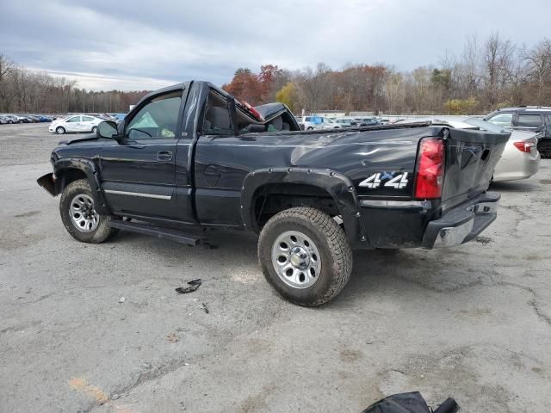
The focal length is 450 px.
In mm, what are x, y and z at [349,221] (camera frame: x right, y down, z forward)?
(580, 119, 3520)

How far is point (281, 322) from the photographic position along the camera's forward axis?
3615mm

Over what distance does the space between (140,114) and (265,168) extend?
82.1 inches

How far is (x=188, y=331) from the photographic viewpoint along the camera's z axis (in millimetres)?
3447

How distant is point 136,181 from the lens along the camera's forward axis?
16.1 feet

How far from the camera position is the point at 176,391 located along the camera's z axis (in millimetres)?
2717

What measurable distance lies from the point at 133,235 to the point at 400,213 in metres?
4.01

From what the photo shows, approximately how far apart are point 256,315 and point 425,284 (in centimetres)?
177

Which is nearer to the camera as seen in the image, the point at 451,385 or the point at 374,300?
the point at 451,385

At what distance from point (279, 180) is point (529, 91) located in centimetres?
4121

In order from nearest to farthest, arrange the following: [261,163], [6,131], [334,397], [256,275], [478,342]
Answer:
[334,397]
[478,342]
[261,163]
[256,275]
[6,131]

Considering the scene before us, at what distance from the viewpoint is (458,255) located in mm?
5238

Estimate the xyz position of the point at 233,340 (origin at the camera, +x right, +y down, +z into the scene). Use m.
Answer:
(-0.31, 1.00, 3.34)

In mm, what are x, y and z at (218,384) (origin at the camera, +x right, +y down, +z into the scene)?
(-358, 1112, 2793)

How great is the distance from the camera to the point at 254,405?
8.51ft

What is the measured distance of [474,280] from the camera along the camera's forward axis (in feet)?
14.7

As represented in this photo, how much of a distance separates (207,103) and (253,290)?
200 cm

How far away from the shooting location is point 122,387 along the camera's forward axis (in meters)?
2.76

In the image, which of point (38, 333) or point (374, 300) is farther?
point (374, 300)

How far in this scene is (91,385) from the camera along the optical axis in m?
2.76

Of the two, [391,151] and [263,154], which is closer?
[391,151]

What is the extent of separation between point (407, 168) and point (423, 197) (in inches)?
9.5

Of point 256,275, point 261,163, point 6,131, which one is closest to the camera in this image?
point 261,163
